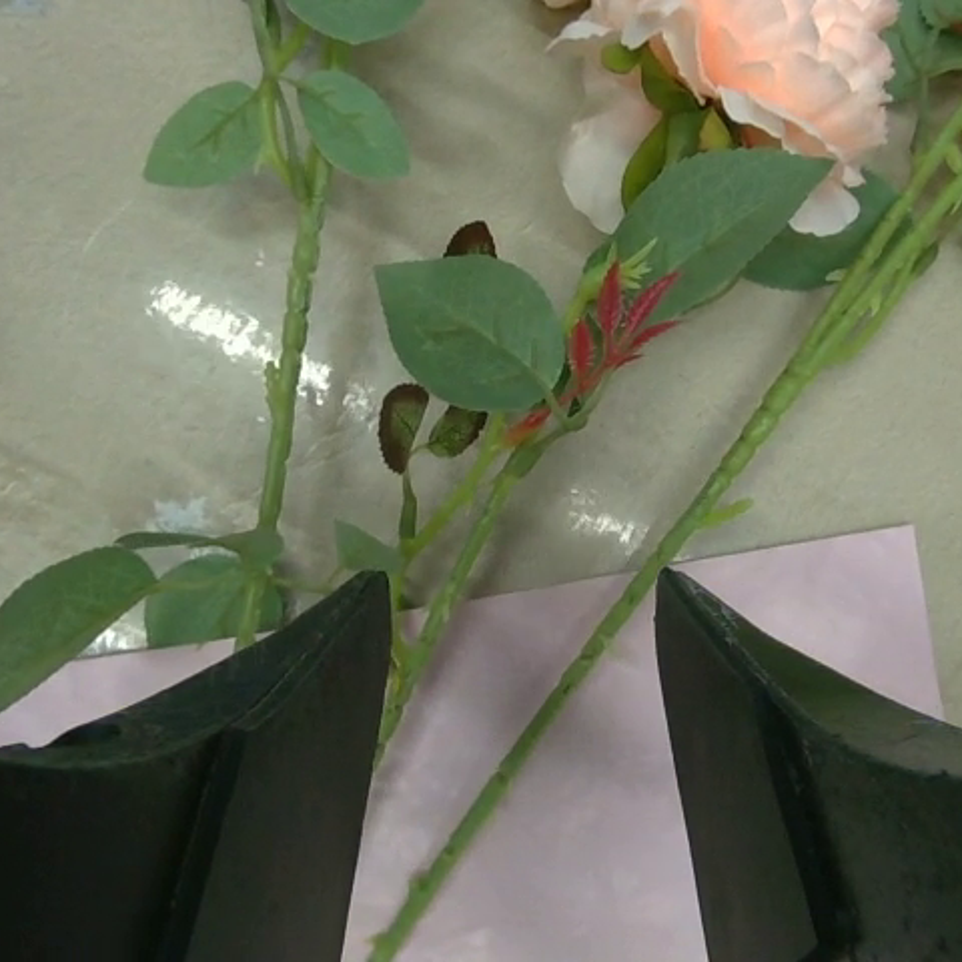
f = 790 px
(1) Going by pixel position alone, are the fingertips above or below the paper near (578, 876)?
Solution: above
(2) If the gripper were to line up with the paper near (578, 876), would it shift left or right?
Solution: right
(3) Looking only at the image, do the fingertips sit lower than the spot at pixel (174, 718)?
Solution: no
